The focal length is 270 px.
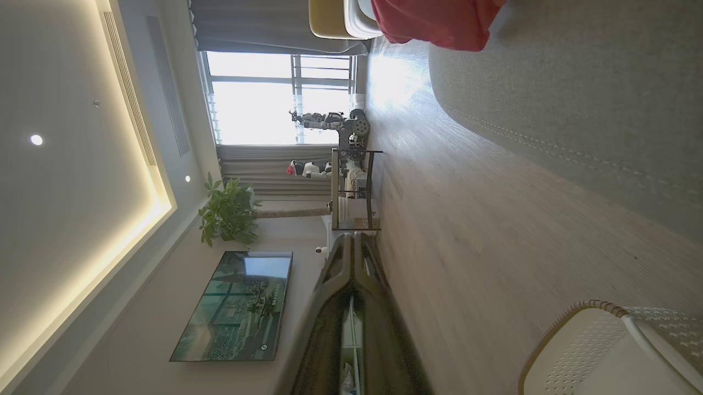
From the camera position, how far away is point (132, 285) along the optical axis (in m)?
2.882

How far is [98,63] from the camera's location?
2.684 meters

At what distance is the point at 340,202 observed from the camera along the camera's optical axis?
2.558 metres

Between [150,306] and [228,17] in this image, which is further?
[228,17]

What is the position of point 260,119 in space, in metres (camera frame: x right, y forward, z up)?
(-1.337, 4.059, 1.150)

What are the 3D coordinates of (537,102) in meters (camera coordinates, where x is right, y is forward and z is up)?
(0.160, 0.229, 0.080)

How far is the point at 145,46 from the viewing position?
317.1 centimetres

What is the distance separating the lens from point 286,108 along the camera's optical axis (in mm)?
4002

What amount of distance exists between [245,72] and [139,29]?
1.258 metres

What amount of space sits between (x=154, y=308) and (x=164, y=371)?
777 millimetres

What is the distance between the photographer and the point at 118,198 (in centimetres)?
293.2

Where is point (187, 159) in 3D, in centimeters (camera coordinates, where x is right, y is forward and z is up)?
(-236.8, 394.8, 54.8)

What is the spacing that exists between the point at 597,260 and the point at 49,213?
3473mm

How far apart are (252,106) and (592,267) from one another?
13.974ft

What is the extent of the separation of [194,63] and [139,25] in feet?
2.234

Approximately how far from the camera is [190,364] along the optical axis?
2.138 metres

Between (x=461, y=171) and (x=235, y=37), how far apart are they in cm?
360.0

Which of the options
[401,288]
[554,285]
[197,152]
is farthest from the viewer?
[197,152]

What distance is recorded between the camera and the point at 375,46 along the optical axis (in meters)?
2.697

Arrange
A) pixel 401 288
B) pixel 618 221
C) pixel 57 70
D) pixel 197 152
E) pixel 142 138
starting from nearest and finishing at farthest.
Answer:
pixel 618 221
pixel 401 288
pixel 57 70
pixel 142 138
pixel 197 152

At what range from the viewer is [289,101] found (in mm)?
3972

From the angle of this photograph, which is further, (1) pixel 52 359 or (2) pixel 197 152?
(2) pixel 197 152

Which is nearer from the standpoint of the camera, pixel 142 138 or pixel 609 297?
pixel 609 297
